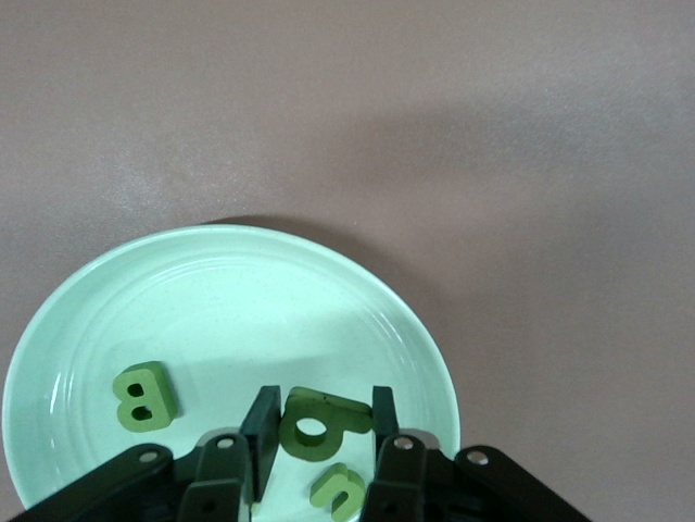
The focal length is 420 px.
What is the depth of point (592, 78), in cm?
18.2
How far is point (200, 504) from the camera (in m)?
0.085
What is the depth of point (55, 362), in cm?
18.8
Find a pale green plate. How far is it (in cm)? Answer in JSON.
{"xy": [244, 309], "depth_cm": 19.6}
